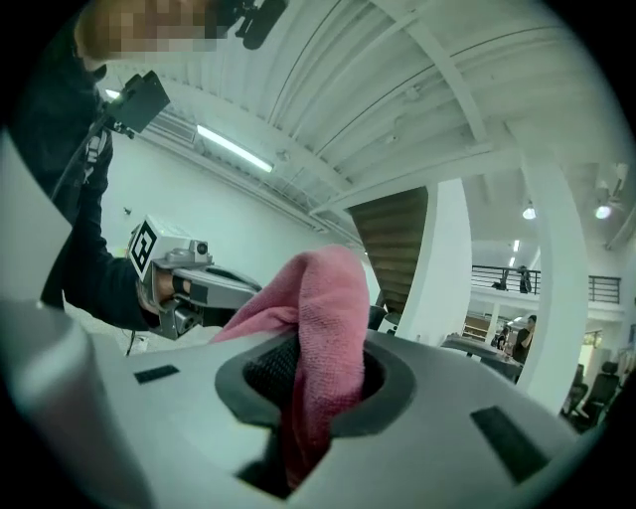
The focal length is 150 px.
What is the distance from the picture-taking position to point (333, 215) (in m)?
2.946

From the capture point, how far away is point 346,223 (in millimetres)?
3066

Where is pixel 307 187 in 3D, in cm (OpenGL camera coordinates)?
(-14.8, 114.9, -257.0)

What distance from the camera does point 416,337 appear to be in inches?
38.79

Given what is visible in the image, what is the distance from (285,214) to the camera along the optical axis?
3.261 metres

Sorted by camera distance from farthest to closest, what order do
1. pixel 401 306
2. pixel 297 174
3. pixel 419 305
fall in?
pixel 401 306, pixel 297 174, pixel 419 305

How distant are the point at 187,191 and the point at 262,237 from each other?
180.2 centimetres

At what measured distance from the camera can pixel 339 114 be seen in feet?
3.819

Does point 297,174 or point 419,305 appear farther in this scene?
point 297,174

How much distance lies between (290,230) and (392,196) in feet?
7.367

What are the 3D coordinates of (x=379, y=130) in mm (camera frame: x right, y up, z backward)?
(620, 1183, -1175)

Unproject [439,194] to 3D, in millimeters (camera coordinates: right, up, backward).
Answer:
(1172, 540, -1135)

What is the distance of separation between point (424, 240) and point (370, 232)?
143.2cm

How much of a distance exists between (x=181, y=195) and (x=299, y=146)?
2447mm

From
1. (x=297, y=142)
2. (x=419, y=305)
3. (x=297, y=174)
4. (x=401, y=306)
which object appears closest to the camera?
(x=419, y=305)

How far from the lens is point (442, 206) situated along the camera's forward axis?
116.5 centimetres

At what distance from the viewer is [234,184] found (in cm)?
266.3

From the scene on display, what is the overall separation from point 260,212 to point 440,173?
303.4 centimetres

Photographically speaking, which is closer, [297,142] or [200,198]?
[297,142]

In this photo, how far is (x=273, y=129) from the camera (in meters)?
1.545

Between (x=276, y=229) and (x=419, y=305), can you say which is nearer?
(x=419, y=305)

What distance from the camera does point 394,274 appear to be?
100.57 inches

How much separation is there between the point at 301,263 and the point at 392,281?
301.9 cm
